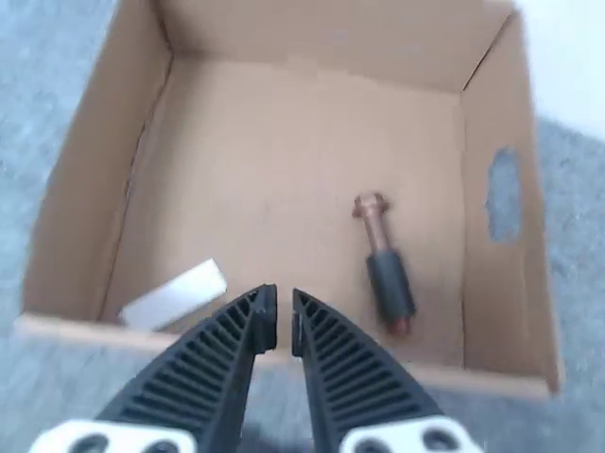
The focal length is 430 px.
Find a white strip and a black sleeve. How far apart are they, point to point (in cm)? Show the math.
White strip: at (175, 295), depth ≈ 21.2 cm
Black sleeve: at (387, 269), depth ≈ 21.4 cm
Gap in the image plane ≈ 10.7 cm
Depth gap = 21.4 - 21.2 = 0.2 cm
Total distance = √(gap in the image plane² + depth gap²) = √(10.7² + 0.2²) = 10.7 cm
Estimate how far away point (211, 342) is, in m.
0.10
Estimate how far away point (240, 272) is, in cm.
22.0
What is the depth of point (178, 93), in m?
0.25
